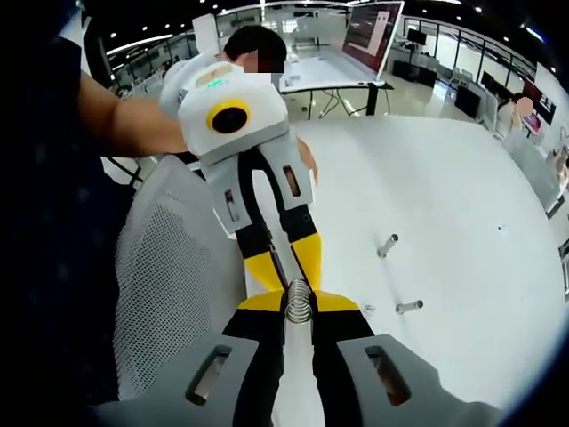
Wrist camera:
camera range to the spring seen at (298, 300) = 10.8 cm
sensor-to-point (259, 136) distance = 12.9 cm
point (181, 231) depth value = 22.4 cm
